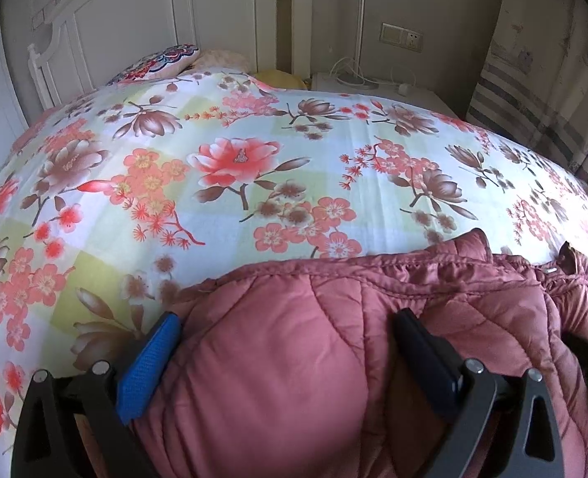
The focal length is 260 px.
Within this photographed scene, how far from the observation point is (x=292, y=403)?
0.088 meters

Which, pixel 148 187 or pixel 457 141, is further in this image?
pixel 457 141

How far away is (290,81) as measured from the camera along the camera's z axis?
2.555 ft

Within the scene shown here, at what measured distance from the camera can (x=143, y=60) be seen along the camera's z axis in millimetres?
628

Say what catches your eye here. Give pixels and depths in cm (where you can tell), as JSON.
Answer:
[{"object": "white nightstand", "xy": [375, 87], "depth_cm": 76.3}, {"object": "white headboard", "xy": [121, 23]}, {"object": "pink quilted puffer jacket", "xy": [329, 362], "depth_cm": 10.1}, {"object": "floral sheet", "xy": [246, 168], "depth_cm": 21.3}, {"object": "patterned pillow", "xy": [155, 63], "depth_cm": 55.2}, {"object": "striped curtain", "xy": [536, 93]}]

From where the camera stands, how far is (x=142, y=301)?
0.136 metres

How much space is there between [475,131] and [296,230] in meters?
0.351

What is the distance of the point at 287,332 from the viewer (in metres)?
0.108

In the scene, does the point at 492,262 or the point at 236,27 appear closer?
the point at 492,262

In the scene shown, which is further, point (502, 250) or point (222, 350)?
point (502, 250)

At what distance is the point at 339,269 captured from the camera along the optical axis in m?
0.135

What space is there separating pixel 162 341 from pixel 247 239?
90 millimetres

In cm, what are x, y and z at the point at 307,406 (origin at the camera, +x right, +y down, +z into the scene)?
(0.6, 6.8, 8.8)

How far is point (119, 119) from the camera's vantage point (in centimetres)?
20.1

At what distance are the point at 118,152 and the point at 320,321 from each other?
0.215m

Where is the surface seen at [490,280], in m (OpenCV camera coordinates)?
(0.121, 0.025, 0.122)

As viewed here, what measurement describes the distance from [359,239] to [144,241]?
0.494ft

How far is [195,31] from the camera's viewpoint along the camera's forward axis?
2.268ft
